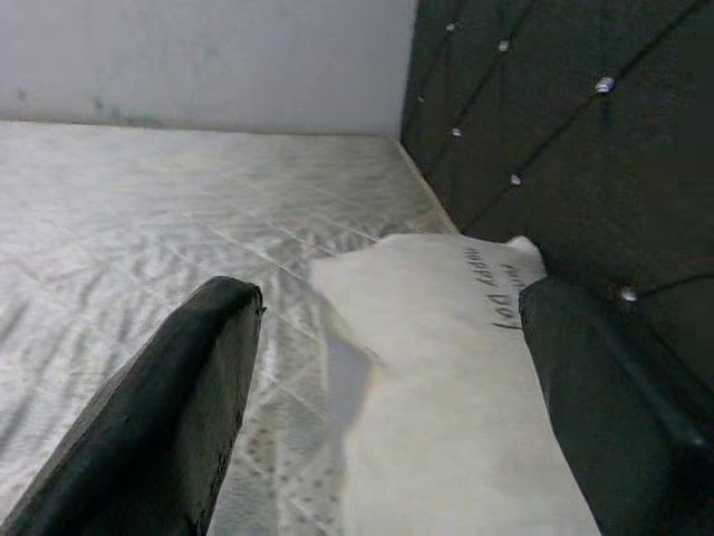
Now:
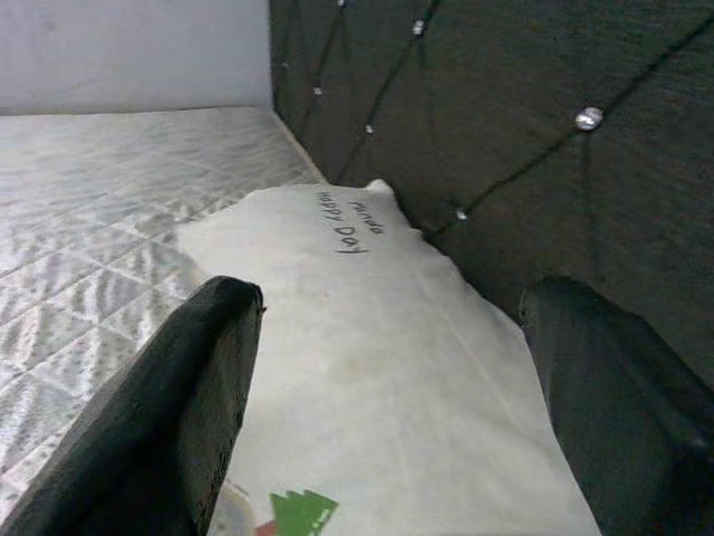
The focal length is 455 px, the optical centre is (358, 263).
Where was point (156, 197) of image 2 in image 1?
[285, 221]
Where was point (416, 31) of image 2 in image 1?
[601, 88]
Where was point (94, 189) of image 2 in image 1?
[230, 206]
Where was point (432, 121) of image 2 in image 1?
[607, 187]
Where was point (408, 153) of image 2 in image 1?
[567, 216]
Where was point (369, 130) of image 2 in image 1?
[516, 181]
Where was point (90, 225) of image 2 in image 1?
[225, 242]
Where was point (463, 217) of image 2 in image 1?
[632, 298]
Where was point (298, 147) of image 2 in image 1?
[424, 184]
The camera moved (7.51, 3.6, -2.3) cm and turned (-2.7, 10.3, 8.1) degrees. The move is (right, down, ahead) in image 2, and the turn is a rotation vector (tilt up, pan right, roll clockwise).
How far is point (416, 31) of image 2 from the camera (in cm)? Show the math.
Same point in image 1: (601, 88)
Lens distortion: small
With the camera's turn undone = (601, 88) rotated by (2.7, -10.3, -8.1) degrees = (482, 51)
Disparity in x = 482 - 416 = 66 px
Pixels from centre = 482 - 358 = 124 px
Depth = (focal length * move right - pixels from centre * move ahead) / disparity = (455 * 7.51 - 124 * (-2.3)) / 66 = (3417.05 - (-285.2)) / 66 = 3702.25 / 66 = 56.1 cm
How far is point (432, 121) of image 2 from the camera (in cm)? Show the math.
Same point in image 1: (607, 187)
Lens distortion: small
With the camera's turn undone = (607, 187) rotated by (2.7, -10.3, -8.1) degrees = (498, 145)
Disparity in x = 498 - 432 = 66 px
Pixels from centre = 498 - 358 = 140 px
Depth = (focal length * move right - pixels from centre * move ahead) / disparity = (455 * 7.51 - 140 * (-2.3)) / 66 = (3417.05 - (-322)) / 66 = 3739.05 / 66 = 56.7 cm
